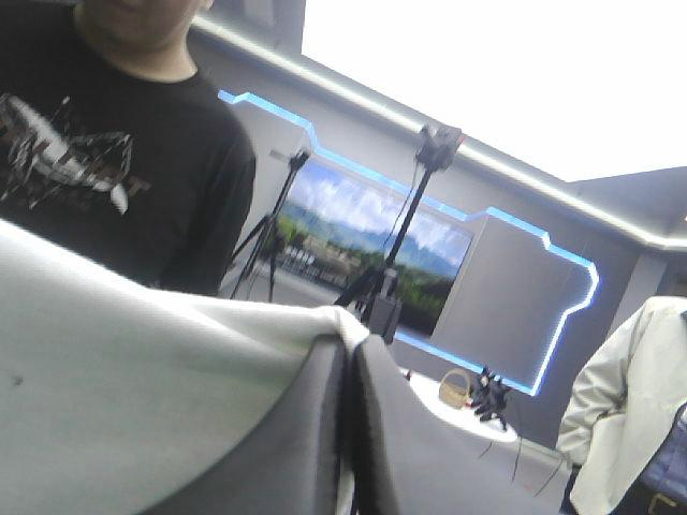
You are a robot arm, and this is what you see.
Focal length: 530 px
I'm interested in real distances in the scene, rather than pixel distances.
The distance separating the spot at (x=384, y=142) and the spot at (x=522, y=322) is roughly 154 cm.
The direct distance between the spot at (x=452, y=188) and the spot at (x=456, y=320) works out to 89 cm.
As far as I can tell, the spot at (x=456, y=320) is 357 cm from the camera.
